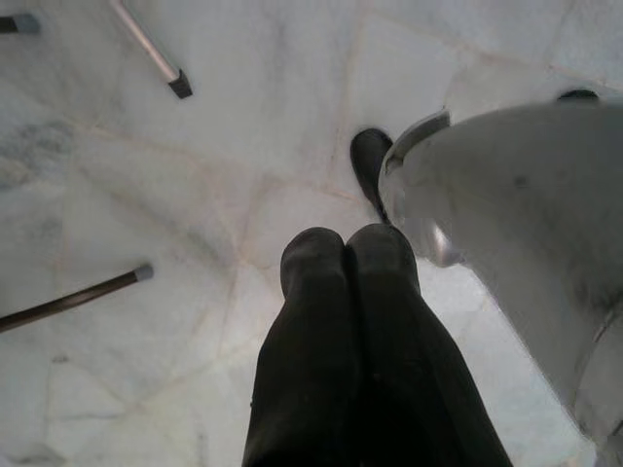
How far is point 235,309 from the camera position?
2.162ft

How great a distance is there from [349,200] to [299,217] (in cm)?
8.2

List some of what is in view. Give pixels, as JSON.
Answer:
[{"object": "silver robot leg", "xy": [515, 234]}]

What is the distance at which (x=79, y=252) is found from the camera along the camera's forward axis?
0.65m

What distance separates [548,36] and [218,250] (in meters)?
0.57

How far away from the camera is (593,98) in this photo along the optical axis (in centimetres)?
54.7

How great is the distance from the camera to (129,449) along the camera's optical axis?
2.516 feet

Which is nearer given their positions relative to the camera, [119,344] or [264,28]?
[264,28]

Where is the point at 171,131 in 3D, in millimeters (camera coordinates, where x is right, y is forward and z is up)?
(-213, 589, 160)

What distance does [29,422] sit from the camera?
78.2cm

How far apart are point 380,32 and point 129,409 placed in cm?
77.3

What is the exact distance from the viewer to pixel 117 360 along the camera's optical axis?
703 millimetres

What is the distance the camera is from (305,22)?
0.54m

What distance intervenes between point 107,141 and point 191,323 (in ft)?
1.06

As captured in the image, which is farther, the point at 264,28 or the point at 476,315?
the point at 476,315

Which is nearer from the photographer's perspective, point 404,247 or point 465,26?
point 404,247

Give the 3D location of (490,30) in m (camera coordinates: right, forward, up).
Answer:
(0.243, 0.535, 0.286)

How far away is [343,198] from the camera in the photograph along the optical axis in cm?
60.1
